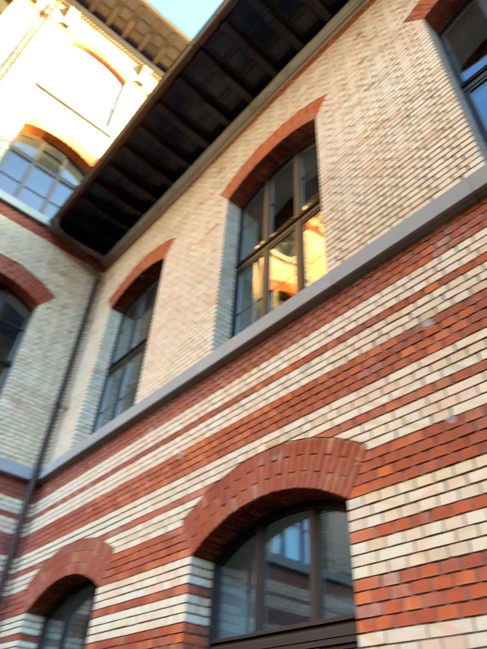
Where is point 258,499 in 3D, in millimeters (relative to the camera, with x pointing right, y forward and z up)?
(127, 4230, -1417)

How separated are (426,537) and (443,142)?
3.11 m

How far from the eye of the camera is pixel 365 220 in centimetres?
479

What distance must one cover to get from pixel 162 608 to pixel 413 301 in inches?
123

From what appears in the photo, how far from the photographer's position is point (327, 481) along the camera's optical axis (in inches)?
146

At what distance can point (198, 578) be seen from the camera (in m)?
4.52

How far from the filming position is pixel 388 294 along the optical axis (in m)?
4.14

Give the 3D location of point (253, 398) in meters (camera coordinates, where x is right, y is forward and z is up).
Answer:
(0.10, 4.82, -0.71)

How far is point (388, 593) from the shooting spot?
2.98m

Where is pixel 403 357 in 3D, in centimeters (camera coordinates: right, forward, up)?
(111, 372, -27)

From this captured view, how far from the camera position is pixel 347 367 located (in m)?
4.11

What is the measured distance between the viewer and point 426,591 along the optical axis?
283 cm

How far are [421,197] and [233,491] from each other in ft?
9.31

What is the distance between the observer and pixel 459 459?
3.05 meters

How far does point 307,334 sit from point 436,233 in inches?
53.0

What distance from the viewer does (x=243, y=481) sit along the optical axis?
4363 millimetres
